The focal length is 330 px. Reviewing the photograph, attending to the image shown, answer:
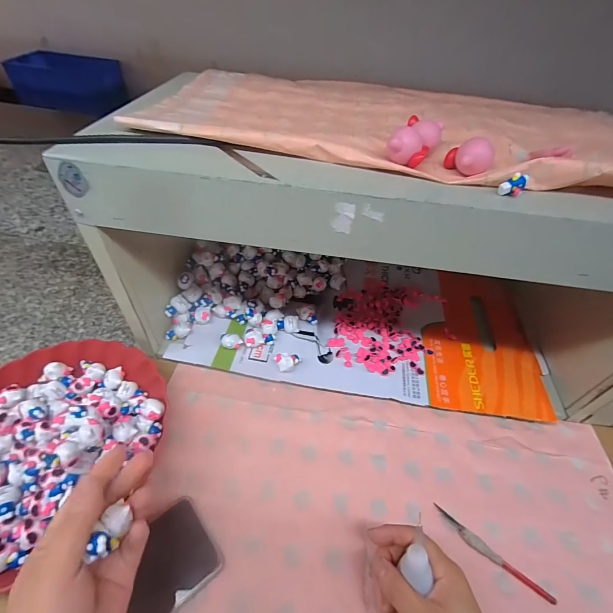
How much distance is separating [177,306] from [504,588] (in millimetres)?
478

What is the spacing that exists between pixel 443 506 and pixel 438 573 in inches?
3.98

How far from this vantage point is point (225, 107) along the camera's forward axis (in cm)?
35.1

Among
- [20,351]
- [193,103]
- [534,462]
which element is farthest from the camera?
[20,351]

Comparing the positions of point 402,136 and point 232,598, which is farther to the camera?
point 232,598

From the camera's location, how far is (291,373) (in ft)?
1.459

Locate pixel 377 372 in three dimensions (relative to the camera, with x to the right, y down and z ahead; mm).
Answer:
(98, 91, 452)

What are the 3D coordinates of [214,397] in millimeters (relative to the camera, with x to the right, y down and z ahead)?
(-115, 115, 414)

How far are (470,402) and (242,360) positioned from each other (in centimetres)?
30.8

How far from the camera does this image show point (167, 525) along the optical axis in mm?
436

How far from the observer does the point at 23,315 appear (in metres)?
0.504

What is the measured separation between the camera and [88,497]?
222mm

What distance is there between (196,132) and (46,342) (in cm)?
39.7

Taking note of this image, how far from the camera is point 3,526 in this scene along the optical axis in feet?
1.011

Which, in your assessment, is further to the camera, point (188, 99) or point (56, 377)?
point (56, 377)

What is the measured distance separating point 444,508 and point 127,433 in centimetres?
35.0

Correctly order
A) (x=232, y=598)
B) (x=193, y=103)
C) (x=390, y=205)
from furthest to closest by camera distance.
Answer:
(x=193, y=103)
(x=232, y=598)
(x=390, y=205)

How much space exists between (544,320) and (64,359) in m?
0.632

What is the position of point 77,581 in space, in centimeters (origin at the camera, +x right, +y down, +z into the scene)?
(-14.4, 17.3, 20.6)

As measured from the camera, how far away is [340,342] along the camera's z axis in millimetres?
482

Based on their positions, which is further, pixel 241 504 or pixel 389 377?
pixel 389 377

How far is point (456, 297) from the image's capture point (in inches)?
21.99

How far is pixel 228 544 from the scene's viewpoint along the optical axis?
12.85 inches
